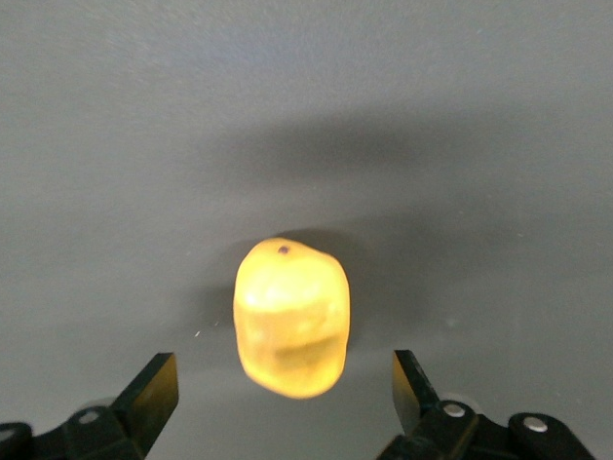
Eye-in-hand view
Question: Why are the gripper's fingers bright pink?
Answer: They aren't pink; they're mostly black.

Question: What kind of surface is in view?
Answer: It is a plain, smooth grey surface.

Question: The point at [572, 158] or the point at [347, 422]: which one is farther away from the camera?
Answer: the point at [347, 422]

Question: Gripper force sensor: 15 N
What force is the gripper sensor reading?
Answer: 15 N

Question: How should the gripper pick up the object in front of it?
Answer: Center the open fingers on either side of its rounded body and close gently so it doesn't slip or get squashed.

